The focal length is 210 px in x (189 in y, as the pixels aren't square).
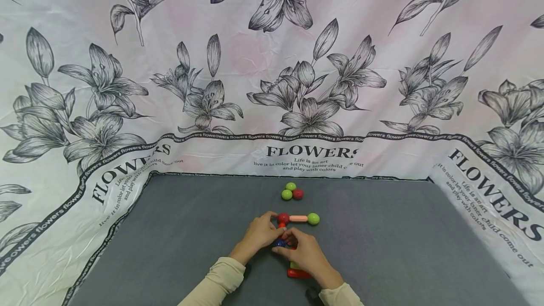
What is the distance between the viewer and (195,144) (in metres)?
0.651

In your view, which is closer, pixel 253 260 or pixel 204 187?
pixel 253 260

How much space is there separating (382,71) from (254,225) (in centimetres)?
51.4

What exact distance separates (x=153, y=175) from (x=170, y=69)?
453 mm

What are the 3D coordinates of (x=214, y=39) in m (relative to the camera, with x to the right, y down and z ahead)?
(-0.110, -0.262, 0.426)

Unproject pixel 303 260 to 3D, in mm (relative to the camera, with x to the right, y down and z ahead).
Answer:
(78, 258, 447)

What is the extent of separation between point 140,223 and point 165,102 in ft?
1.313

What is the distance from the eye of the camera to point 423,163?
2.275ft

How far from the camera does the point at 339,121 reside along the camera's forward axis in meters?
0.584

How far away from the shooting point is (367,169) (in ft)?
2.318

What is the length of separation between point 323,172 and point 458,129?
412 mm

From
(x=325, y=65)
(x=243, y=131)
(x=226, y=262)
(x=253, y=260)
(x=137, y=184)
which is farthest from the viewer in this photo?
(x=137, y=184)

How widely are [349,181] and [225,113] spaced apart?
0.497 meters

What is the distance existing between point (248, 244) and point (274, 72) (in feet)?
1.458

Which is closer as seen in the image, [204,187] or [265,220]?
[265,220]

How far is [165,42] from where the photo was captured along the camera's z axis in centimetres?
45.7

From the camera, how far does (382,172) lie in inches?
28.31

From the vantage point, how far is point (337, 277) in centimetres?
41.7

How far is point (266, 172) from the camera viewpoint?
736 mm

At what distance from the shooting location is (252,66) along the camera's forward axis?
0.490m

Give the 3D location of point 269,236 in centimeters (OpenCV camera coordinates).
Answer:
(0.3, 21.3, 48.0)

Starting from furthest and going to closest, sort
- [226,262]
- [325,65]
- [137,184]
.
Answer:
[137,184]
[325,65]
[226,262]

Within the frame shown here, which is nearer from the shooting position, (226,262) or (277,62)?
(226,262)
